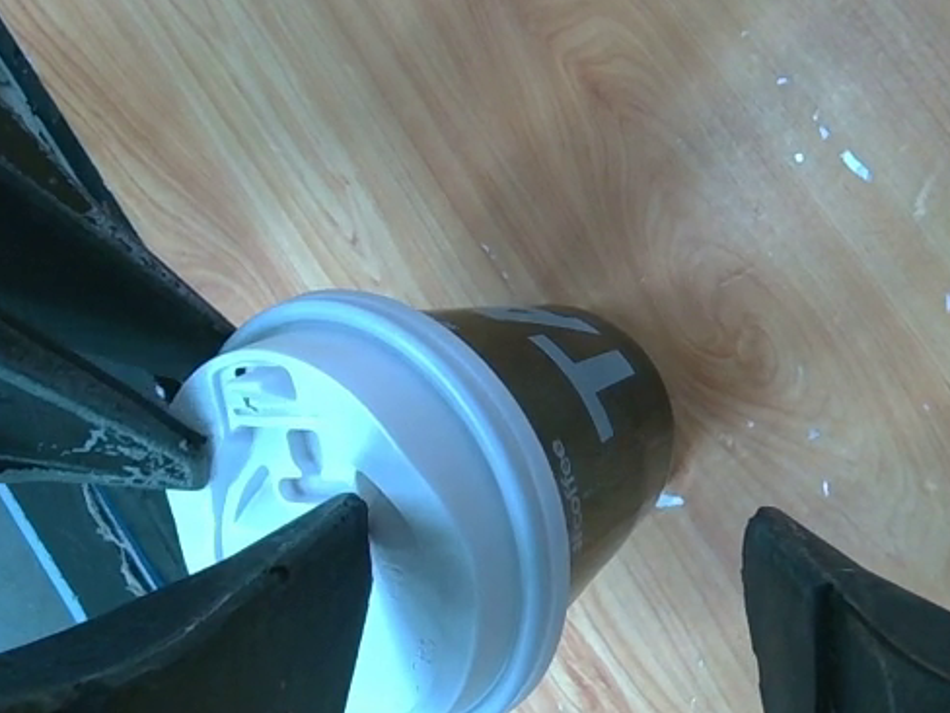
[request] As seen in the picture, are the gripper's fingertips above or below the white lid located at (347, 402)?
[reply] below
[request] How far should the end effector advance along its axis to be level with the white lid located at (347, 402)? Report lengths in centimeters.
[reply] 0.9 centimeters
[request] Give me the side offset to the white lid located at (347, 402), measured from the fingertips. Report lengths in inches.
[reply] left by 1.4 inches
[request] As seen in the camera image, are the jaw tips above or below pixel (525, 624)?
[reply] above
